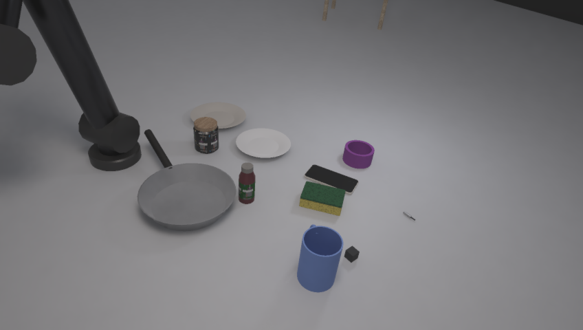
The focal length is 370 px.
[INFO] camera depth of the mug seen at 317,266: 741 mm
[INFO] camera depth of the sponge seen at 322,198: 983 mm
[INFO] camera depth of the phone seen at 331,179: 1100 mm
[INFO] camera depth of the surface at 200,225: 881 mm
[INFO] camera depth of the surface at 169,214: 927 mm
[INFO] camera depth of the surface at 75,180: 1006 mm
